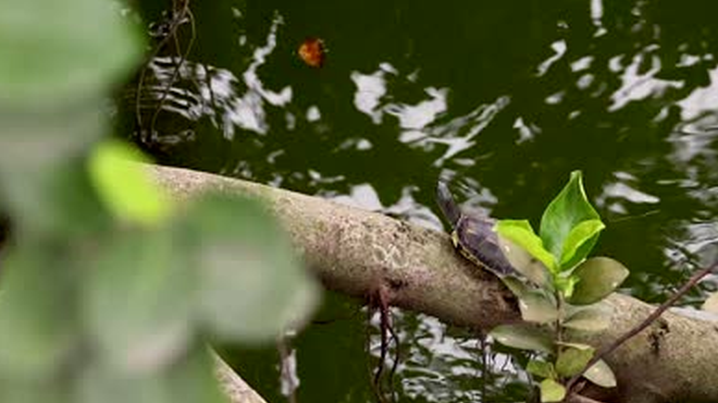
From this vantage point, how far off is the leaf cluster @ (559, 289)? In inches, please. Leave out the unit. 107.8
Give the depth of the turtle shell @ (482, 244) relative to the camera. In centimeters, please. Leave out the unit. 303.6
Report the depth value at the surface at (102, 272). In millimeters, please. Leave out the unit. 1386
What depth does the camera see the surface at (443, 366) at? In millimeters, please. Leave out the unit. 3797
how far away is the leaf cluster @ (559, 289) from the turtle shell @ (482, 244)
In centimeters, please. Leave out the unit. 32.2
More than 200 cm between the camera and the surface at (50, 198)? no
